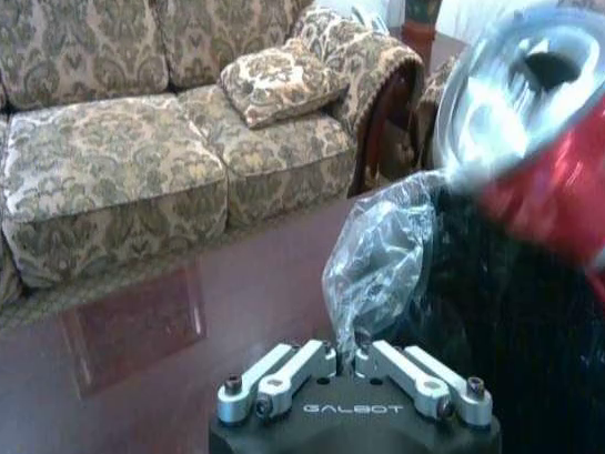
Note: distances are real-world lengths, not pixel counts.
> Straight-line distance, the spot at pixel x=205, y=52 to the spot at pixel x=82, y=316? Answer in a sentence.
A string stretched from the spot at pixel x=205, y=52 to the spot at pixel x=82, y=316 would measure 3.6 feet.
> Which would the camera see as farther away: the spot at pixel x=114, y=421 or the spot at pixel x=372, y=122? Answer in a sentence.
In this photo, of the spot at pixel x=114, y=421 and the spot at pixel x=372, y=122, the more distant one is the spot at pixel x=372, y=122.
> From where this photo was taken, how far away is the spot at pixel x=431, y=102? Answer in a sentence.
From the lens, the spot at pixel x=431, y=102 is about 4.3 feet away.
> What depth would a depth sensor at the camera report for the spot at pixel x=205, y=52? Answer in a sentence.
The camera sees the spot at pixel x=205, y=52 at a depth of 5.0 feet.
> Give me the direct distance from the spot at pixel x=431, y=102 to the spot at pixel x=234, y=129. Answer in a sentence.
The 3D distance between the spot at pixel x=431, y=102 and the spot at pixel x=234, y=129 comes to 2.4 feet.
> At what distance from the camera does the spot at pixel x=280, y=153 appear? Tell me briefly.
The spot at pixel x=280, y=153 sits 4.0 feet from the camera.
> For this image, is the spot at pixel x=82, y=316 less than 3 feet away from the camera? True or false?
true
